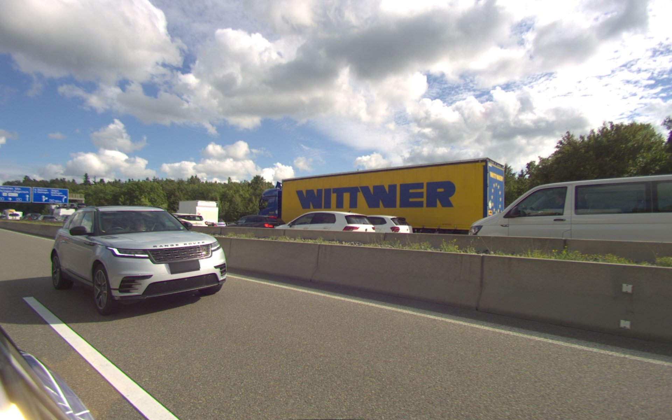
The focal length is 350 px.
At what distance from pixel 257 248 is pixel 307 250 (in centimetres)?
187

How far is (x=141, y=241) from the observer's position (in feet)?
24.0

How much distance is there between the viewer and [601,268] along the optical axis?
436cm

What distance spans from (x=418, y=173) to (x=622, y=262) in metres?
13.1

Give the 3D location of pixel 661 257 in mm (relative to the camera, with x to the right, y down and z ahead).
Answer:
(4661, 660, 4918)

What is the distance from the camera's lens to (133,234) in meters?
7.36

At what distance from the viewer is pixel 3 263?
11.6 metres

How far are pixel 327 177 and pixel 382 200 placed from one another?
4145 millimetres

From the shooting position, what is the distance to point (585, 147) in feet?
93.9

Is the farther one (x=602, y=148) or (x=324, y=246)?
(x=602, y=148)

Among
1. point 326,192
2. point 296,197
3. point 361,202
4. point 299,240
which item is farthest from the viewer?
point 296,197

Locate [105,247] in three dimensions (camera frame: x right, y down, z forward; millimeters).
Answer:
(-4433, 750, 6868)

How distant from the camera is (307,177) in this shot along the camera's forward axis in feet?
73.1

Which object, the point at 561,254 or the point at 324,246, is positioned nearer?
the point at 561,254

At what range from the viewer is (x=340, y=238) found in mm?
8864

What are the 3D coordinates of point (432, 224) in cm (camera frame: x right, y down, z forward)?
(483, 72, 1659)

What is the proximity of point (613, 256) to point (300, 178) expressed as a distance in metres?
18.9

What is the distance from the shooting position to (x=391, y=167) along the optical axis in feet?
59.9

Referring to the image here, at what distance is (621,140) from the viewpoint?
2776 centimetres

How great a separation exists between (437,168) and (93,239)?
14.0 metres

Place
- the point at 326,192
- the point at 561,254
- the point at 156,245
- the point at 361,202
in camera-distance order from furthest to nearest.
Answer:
the point at 326,192
the point at 361,202
the point at 156,245
the point at 561,254

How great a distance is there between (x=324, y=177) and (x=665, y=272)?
1808 centimetres

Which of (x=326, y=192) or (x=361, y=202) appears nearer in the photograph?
(x=361, y=202)
